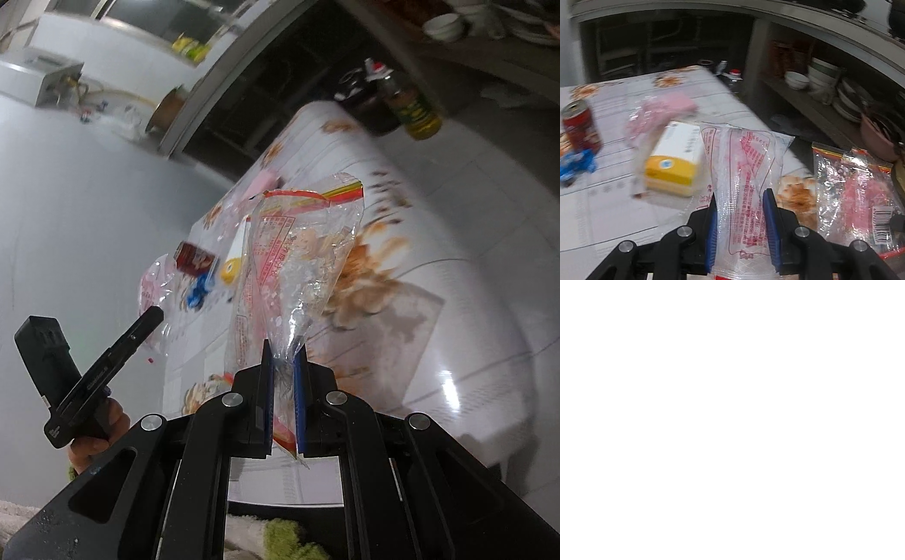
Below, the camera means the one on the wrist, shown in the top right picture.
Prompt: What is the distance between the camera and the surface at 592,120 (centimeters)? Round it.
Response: 27

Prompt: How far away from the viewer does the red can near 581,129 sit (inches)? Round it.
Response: 10

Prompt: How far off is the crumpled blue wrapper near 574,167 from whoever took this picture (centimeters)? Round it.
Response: 24

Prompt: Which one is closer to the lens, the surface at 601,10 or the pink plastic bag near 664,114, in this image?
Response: pink plastic bag near 664,114

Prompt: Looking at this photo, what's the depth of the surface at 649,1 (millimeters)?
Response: 734

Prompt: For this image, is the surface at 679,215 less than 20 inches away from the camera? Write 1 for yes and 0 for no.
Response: 1

